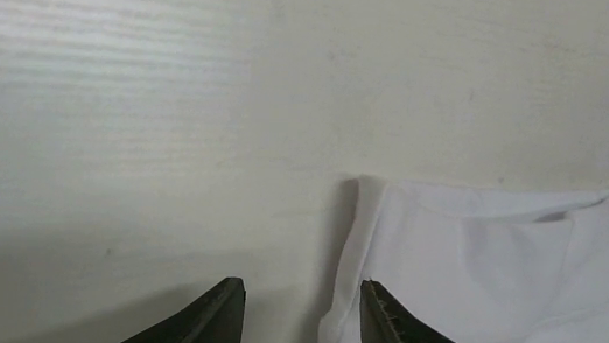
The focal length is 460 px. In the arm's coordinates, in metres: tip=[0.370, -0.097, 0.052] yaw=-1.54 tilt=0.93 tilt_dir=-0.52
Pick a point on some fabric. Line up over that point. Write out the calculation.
Fabric: pixel (526, 278)
Going straight down, the gripper lands at: (245, 269)
Gap right in the picture ~ 0.163 m
Gap up in the picture ~ -0.020 m
Picture right, in the arm's axes = (cos(yaw), sin(yaw)) = (cos(-1.54), sin(-1.54)) = (0.031, -1.000)
Picture up, in the arm's axes = (-sin(yaw), cos(yaw)) = (1.000, 0.031)
Move = gap right * picture right + gap up * picture up = 0.163 * (0.031, -1.000) + (-0.020) * (1.000, 0.031) = (-0.015, -0.164) m
Target = tip + move = (0.370, -0.097) + (-0.015, -0.164) = (0.355, -0.261) m
Distance to move = sqrt((-0.015)**2 + (-0.164)**2) = 0.165 m
Lined up before the move (within 0.02 m)? 0.165 >= 0.02, so no
